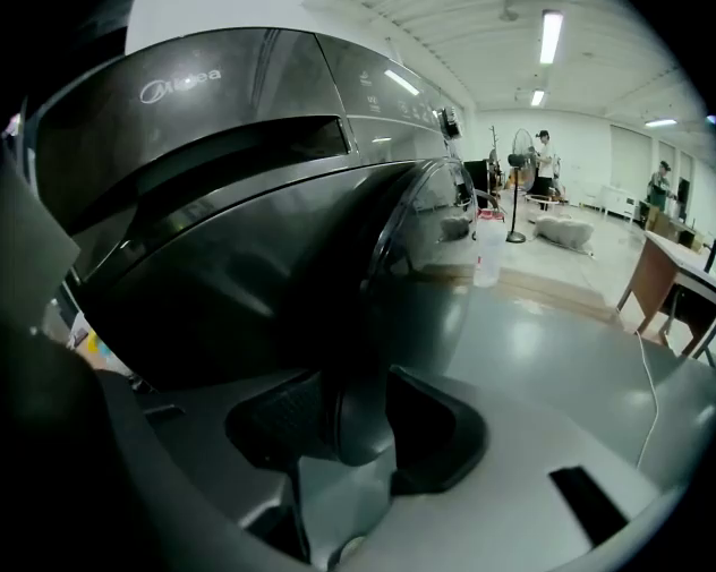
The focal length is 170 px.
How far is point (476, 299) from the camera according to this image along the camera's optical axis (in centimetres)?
89.6

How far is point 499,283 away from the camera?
103.0cm

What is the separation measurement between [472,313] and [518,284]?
0.615 meters

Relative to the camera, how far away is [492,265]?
37.59 inches

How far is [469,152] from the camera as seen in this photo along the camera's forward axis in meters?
3.331

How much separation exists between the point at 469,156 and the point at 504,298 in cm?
485.8

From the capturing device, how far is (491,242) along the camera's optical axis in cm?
88.3

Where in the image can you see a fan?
[521, 167]

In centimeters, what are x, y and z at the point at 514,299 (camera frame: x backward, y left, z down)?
(-83.9, -98.8, 9.2)

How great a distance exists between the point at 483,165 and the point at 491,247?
2.310 metres

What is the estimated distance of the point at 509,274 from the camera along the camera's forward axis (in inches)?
44.43

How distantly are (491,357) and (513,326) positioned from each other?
25.3 centimetres

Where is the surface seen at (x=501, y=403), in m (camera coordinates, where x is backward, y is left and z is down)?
(-0.430, -0.515, 0.433)

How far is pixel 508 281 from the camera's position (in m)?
1.046

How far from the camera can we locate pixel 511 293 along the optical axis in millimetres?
902
